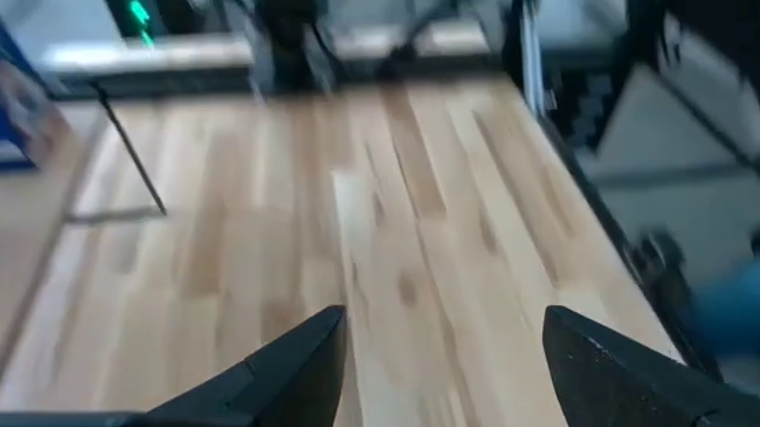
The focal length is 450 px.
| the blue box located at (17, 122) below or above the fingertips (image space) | Above. |
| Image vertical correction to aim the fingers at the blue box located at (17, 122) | Up. |
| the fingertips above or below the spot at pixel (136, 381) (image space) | Above. |
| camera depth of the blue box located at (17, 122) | 13.0 inches. |
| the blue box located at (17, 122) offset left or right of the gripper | Left 12.1 inches. |
